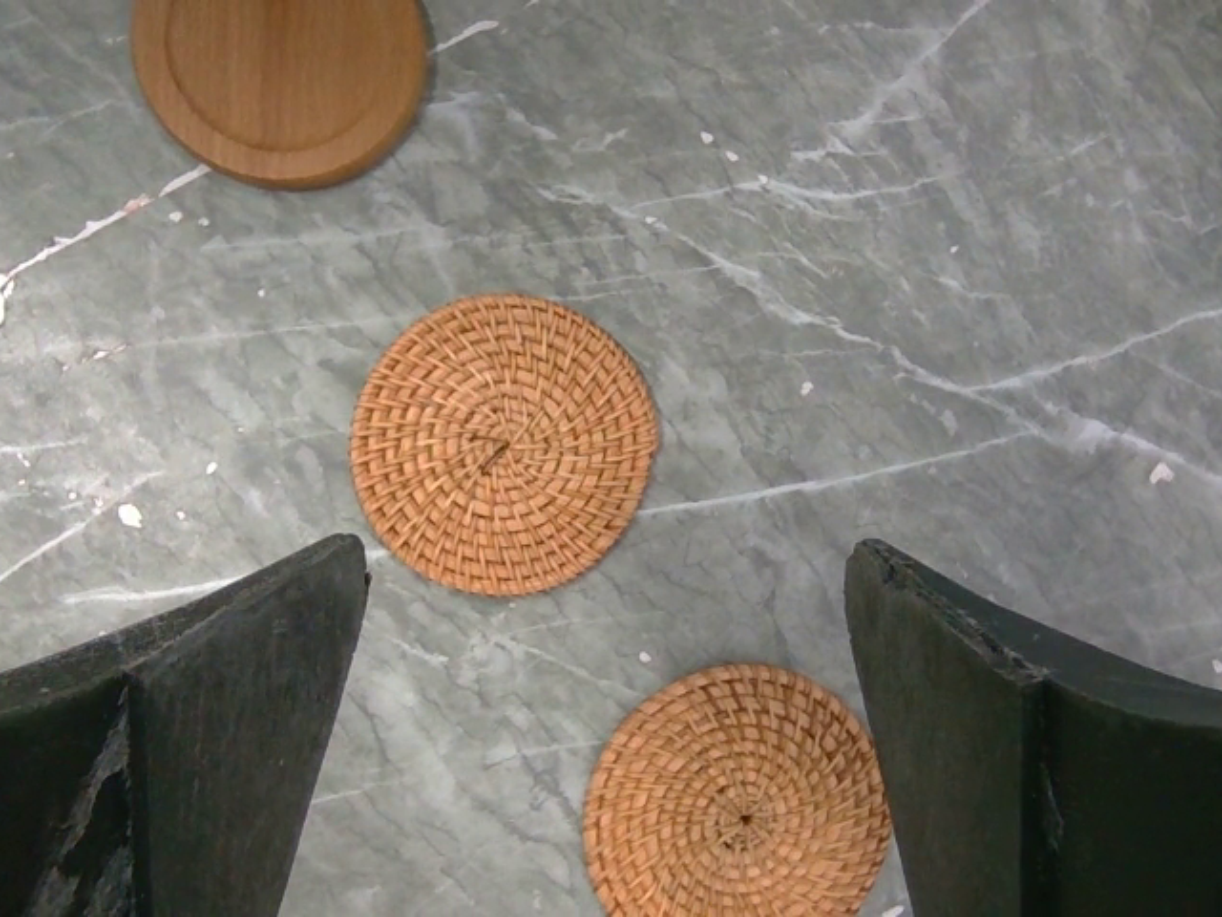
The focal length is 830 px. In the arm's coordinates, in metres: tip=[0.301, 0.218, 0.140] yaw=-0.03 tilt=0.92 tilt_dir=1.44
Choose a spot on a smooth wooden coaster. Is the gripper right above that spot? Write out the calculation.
Smooth wooden coaster: pixel (285, 81)
Spot straight below the gripper: (574, 528)
Error right in the picture ≈ -0.092 m
Error up in the picture ≈ 0.144 m
Picture right, in the arm's axes = (cos(yaw), sin(yaw)) = (cos(-0.03), sin(-0.03)) = (1.000, -0.030)
Picture up, in the arm's axes = (-sin(yaw), cos(yaw)) = (0.030, 1.000)
Move = error right * picture right + error up * picture up = -0.092 * (1.000, -0.030) + 0.144 * (0.030, 1.000) = (-0.088, 0.147) m
Goal = tip + move = (0.301, 0.218) + (-0.088, 0.147) = (0.213, 0.365) m
Distance to move = sqrt((-0.088)^2 + 0.147^2) = 0.171 m
Lined up (within 0.02 m)? 0.171 >= 0.02, so no
